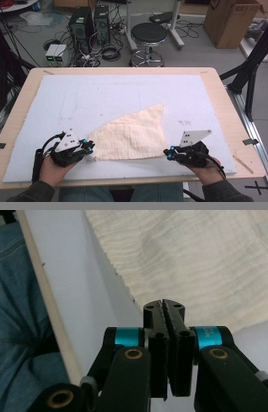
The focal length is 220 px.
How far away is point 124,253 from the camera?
8.42 inches

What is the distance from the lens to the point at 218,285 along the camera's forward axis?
0.188m

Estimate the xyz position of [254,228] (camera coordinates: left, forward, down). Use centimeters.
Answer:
(-12.5, 22.0, -8.5)

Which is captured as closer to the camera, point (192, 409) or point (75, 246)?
point (192, 409)

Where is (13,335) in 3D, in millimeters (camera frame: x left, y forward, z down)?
(163, 295, 33)

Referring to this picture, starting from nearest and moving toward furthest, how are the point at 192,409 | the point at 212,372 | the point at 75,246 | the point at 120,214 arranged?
the point at 212,372, the point at 192,409, the point at 75,246, the point at 120,214

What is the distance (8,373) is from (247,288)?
280mm

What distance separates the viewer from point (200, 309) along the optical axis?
6.96 inches

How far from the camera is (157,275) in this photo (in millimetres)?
197

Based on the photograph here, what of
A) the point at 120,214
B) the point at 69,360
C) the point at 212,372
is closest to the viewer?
the point at 212,372

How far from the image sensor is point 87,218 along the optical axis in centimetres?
24.4

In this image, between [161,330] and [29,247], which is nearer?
[161,330]

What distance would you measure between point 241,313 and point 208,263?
5.7 centimetres

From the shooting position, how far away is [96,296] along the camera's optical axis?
0.625 feet

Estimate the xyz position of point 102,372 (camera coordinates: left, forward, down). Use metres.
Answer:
(0.010, 0.072, 0.020)

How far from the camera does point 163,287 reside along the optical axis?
190mm

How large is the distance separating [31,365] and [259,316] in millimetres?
264

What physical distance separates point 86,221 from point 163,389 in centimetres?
21.6

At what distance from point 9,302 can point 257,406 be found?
34.2 centimetres

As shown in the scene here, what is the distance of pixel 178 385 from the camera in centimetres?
8.2

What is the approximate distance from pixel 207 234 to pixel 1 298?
290 millimetres

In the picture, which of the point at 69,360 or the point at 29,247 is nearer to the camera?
the point at 69,360

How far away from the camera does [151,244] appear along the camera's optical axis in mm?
217
